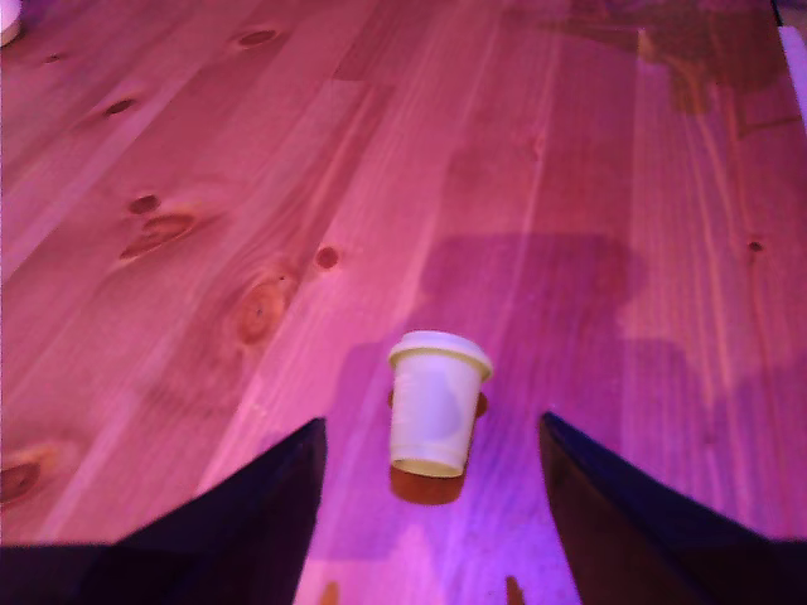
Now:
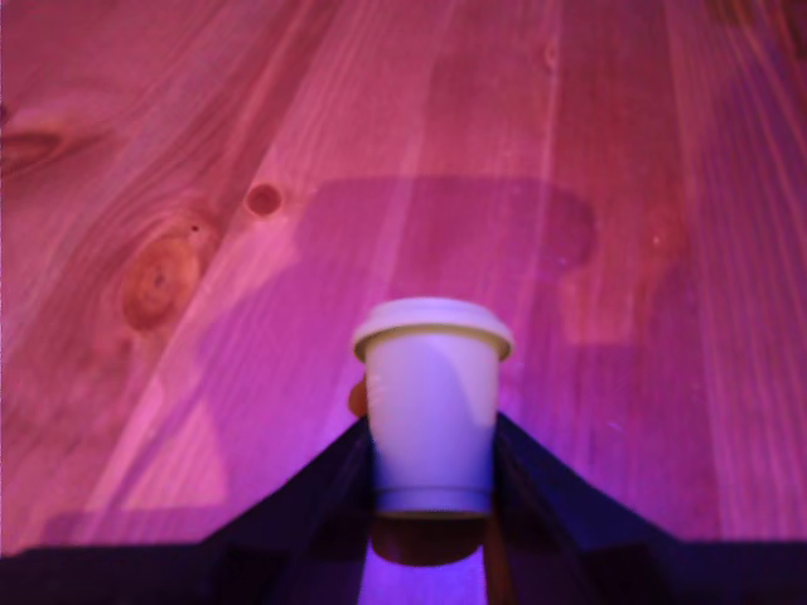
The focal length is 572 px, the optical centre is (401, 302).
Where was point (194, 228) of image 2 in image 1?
[281, 278]
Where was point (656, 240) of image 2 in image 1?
[601, 282]
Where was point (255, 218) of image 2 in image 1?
[321, 270]
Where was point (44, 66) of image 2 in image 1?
[179, 167]
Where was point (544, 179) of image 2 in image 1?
[523, 239]
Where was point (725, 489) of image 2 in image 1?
[626, 448]
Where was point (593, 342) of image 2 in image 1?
[546, 352]
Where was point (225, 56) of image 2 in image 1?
[302, 155]
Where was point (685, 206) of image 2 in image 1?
[627, 257]
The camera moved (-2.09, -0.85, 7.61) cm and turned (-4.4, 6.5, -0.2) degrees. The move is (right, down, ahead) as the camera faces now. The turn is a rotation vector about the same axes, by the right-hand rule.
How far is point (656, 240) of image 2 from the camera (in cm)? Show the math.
Same point in image 1: (601, 282)
Lens distortion: small
With the camera's turn undone = (601, 282) rotated by (4.4, -6.5, 0.2) degrees = (532, 240)
Shift in x = 532 - 656 = -124 px
Pixels from centre = 532 - 401 = 131 px
Depth = (focal length * move right - pixels from centre * move ahead) / shift = (572 * (-2.09) - 131 * 7.61) / (-124) = (-1195.48 - 996.91) / (-124) = -2192.39 / (-124) = 17.7 cm
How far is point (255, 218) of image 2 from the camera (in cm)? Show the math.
Same point in image 1: (321, 270)
Lens distortion: small
With the camera's turn undone = (321, 270) rotated by (4.4, -6.5, 0.2) degrees = (253, 224)
Shift in y = 224 - 218 = 6 px, too small to triangulate
Depth ≈ 17.9 cm
